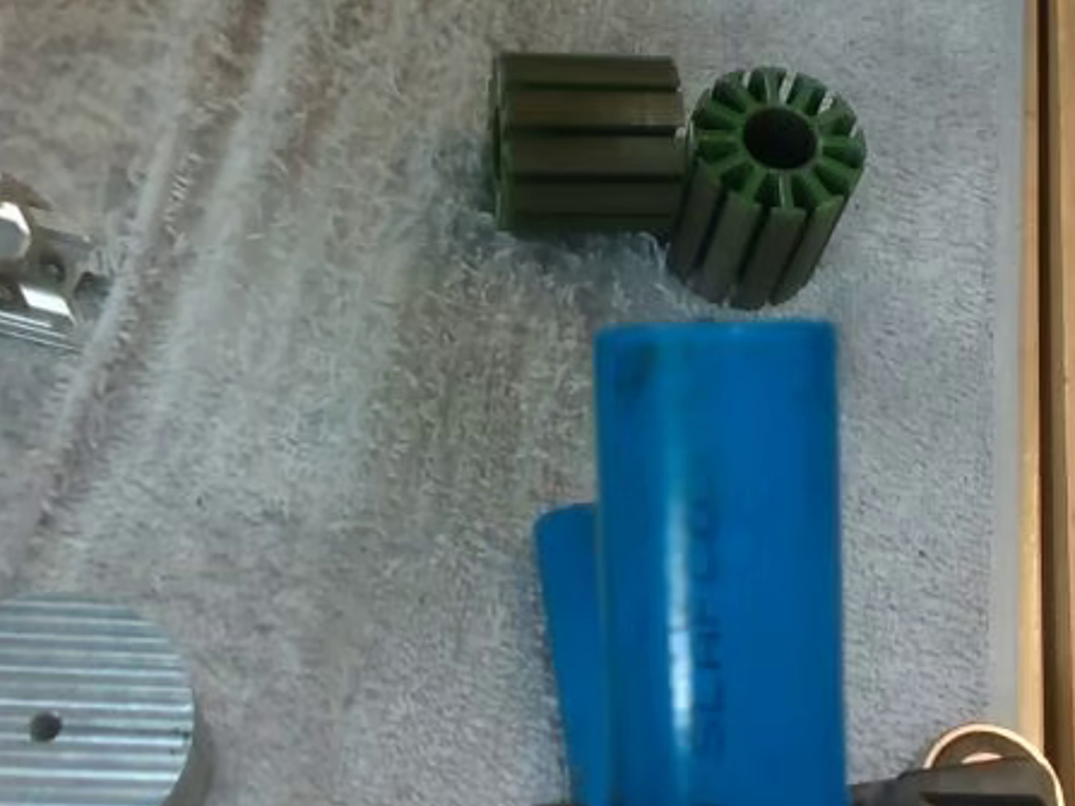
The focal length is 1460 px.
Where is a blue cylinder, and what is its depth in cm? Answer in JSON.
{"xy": [717, 415], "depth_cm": 8.7}
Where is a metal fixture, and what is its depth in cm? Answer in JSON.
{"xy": [49, 761], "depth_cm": 24.9}
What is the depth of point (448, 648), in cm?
30.0
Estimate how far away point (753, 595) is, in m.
0.088
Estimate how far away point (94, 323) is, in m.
0.315
